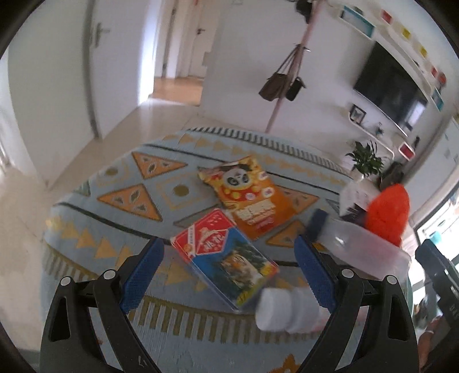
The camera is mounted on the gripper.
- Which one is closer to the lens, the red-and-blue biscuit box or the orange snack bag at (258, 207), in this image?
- The red-and-blue biscuit box
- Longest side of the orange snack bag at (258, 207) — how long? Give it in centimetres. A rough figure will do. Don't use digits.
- Eleven centimetres
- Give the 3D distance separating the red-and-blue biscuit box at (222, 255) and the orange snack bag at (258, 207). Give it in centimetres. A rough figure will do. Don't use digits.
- Eight centimetres
